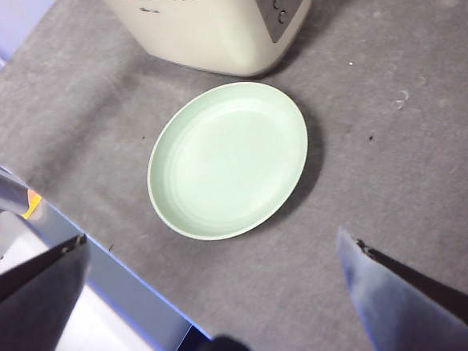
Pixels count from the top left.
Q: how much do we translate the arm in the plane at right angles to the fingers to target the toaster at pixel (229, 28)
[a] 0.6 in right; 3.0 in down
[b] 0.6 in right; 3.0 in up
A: [b] 0.6 in right; 3.0 in up
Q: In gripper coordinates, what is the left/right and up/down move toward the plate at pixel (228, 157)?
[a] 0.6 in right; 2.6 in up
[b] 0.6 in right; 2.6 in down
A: [b] 0.6 in right; 2.6 in down
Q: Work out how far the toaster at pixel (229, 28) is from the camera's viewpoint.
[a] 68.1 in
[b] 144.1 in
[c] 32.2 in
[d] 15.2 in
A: [d] 15.2 in
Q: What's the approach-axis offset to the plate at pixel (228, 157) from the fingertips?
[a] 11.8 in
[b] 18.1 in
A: [a] 11.8 in
